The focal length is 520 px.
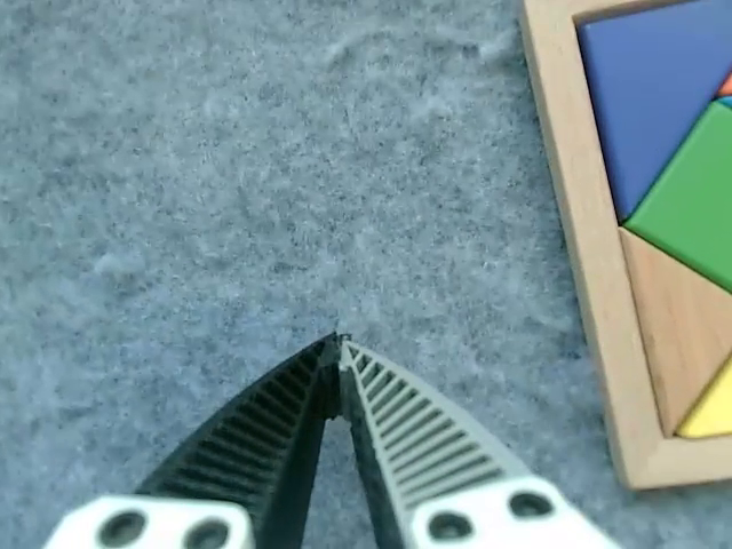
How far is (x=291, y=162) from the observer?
0.450ft

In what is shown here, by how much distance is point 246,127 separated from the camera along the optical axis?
0.456ft

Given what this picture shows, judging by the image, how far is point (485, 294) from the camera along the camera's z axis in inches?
5.11

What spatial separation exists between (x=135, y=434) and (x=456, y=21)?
13.7 centimetres

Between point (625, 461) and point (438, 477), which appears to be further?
point (625, 461)

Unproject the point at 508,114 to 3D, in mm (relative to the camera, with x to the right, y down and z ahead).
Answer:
(36, -41, 132)

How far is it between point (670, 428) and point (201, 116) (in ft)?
0.46

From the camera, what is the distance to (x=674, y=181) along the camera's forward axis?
0.12 meters

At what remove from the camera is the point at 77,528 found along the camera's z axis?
70 millimetres

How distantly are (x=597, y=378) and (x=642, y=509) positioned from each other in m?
0.03

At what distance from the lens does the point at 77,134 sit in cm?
14.5

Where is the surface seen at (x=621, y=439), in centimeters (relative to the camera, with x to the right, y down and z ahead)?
(5.7, 3.7, 11.7)

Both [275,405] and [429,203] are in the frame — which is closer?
[275,405]

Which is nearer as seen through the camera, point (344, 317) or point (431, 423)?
point (431, 423)

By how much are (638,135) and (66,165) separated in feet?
0.49

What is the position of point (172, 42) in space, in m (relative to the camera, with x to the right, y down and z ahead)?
(-0.053, -0.064, 0.143)

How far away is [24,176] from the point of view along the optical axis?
14.6cm

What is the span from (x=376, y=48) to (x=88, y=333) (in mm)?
109

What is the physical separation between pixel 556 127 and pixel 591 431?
7.3cm

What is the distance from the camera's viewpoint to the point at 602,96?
4.80 inches

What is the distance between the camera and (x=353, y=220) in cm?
13.5
